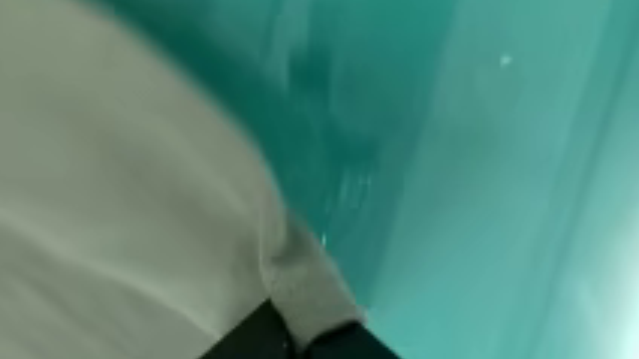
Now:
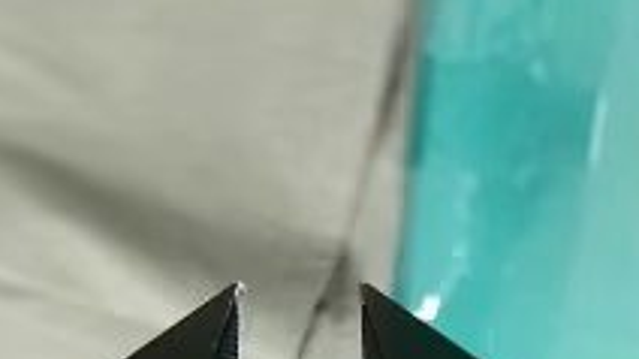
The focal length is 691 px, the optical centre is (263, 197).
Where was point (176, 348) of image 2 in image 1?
on the gripper
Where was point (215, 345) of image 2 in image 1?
on the gripper
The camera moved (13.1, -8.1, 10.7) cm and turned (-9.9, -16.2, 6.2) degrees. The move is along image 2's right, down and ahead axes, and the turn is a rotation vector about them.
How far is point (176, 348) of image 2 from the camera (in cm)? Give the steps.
In image 1: it moves with the camera, so can't triangulate
Depth ≈ 13.1 cm
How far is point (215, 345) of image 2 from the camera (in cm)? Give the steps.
In image 1: it moves with the camera, so can't triangulate
Depth ≈ 14.1 cm
